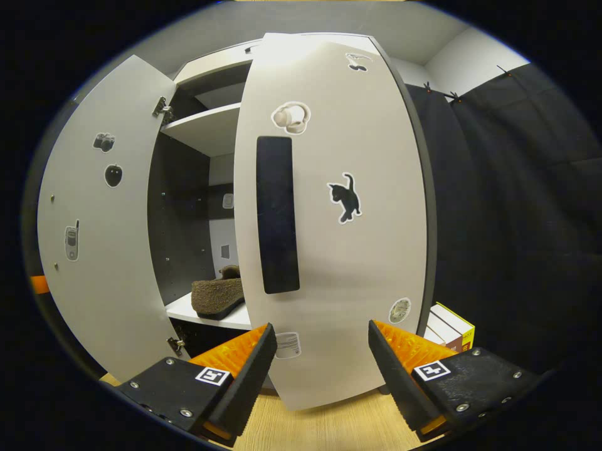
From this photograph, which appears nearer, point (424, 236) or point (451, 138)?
point (424, 236)

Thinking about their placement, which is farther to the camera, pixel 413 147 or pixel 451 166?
pixel 451 166

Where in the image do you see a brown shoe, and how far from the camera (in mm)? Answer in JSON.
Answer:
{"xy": [217, 295], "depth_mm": 315}

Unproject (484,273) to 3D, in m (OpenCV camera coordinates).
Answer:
(0.863, 0.254, 0.622)

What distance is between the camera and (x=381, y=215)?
25.2 cm

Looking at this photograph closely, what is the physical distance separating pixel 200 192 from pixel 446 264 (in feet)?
3.148

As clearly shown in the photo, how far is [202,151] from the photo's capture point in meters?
0.535

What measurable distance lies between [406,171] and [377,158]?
48mm

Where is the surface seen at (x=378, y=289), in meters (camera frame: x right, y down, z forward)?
(0.108, 0.102, 0.255)

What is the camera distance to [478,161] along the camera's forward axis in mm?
644

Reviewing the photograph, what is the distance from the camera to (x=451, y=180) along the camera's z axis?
663mm

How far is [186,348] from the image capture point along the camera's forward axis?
1.107 feet

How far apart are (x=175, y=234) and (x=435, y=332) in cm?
64.7

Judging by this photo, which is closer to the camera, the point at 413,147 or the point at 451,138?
the point at 413,147

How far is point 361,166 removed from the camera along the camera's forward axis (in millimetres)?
249

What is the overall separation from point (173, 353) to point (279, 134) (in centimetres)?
51.8

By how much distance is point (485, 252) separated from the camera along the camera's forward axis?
0.630m

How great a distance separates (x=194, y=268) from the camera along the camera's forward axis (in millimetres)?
499

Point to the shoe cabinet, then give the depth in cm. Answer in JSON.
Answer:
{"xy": [209, 128], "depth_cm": 39.5}
